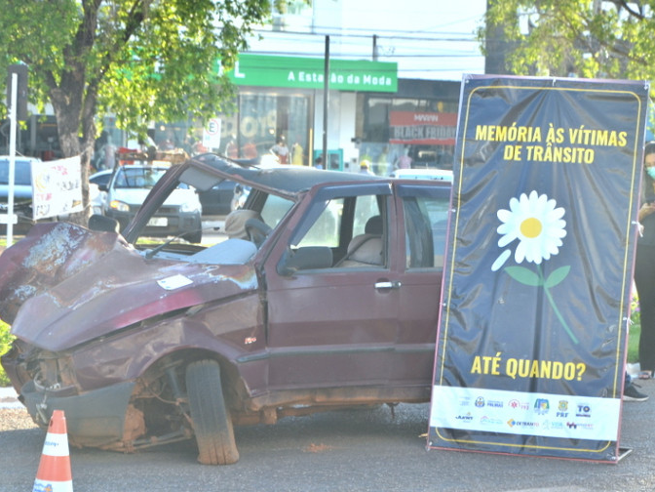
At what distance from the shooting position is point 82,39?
15104 mm

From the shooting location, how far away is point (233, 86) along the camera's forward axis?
53.4 ft

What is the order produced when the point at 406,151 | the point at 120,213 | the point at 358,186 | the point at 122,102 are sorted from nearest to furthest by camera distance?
the point at 358,186 < the point at 122,102 < the point at 120,213 < the point at 406,151

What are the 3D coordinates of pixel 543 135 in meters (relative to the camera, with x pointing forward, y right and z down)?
(6.48, 1.34, -0.69)

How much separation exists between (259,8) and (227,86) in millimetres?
1534

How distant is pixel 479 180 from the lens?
6.52 meters

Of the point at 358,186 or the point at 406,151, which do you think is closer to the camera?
the point at 358,186

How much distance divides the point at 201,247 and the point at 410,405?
2.16m

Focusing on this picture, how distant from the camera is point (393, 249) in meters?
6.71

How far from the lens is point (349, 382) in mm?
6500

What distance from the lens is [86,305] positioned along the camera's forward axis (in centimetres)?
575

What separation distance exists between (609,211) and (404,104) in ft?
110

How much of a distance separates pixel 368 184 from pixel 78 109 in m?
9.73

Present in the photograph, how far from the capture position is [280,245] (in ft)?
20.9

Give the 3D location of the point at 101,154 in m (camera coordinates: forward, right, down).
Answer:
(34.71, -7.49, -3.02)

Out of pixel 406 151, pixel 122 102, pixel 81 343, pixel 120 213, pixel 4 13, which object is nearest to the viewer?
pixel 81 343

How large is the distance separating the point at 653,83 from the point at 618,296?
9.01 m

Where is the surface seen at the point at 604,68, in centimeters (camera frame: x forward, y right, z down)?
(1570, 417, -266)

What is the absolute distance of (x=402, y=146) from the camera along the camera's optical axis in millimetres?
39930

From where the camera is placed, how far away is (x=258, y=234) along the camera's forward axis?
689cm

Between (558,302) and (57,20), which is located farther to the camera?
(57,20)

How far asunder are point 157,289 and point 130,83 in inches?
449

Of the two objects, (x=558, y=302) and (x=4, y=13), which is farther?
(x=4, y=13)
